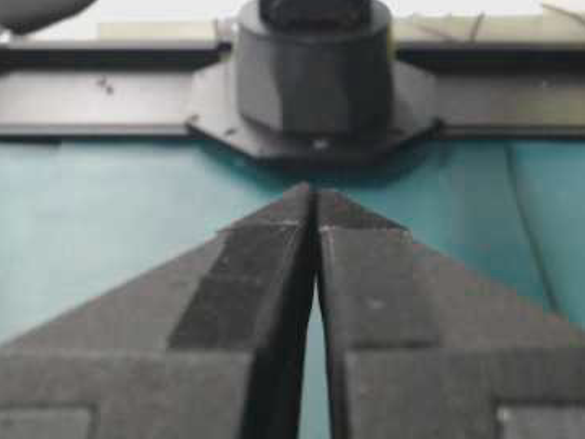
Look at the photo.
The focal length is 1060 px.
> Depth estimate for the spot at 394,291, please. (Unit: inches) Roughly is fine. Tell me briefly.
Somewhere near 4 in.
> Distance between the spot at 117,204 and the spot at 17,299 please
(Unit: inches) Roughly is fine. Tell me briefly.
I'd say 5 in.
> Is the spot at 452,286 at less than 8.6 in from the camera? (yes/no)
yes
